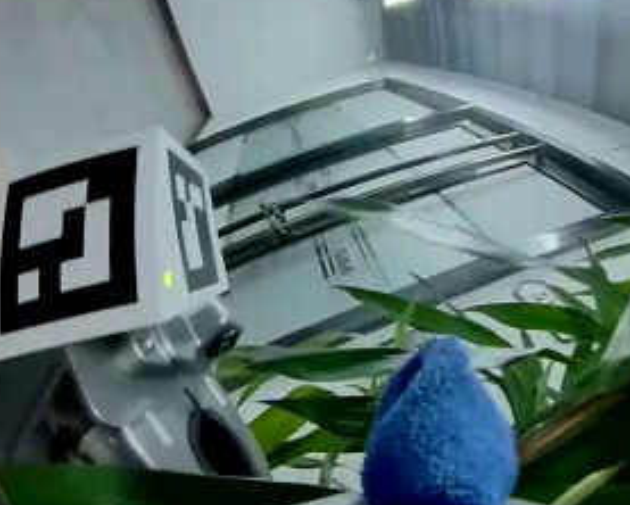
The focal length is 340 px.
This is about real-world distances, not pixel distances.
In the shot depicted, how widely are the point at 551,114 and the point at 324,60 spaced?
389.3 centimetres

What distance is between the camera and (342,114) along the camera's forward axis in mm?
3665

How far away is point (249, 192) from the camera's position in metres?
2.565

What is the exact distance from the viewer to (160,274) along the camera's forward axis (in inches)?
3.95

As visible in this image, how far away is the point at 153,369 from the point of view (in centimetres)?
11.7

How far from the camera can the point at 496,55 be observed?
9.803 feet

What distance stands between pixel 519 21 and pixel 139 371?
360.2 centimetres

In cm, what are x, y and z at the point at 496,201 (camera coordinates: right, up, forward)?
(78.6, 26.0, 140.2)

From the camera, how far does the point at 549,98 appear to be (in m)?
2.403

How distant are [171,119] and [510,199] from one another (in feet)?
14.659

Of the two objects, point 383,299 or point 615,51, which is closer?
point 383,299

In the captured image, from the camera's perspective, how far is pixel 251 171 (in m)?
2.614

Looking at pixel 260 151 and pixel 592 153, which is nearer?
pixel 592 153

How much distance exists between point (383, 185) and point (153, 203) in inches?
68.93

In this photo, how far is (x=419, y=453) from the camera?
6.8cm

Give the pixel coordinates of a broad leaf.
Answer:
[167,503]

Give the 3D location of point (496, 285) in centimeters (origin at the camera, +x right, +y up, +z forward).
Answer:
(53.4, -8.4, 92.2)

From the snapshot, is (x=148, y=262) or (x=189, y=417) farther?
(x=189, y=417)
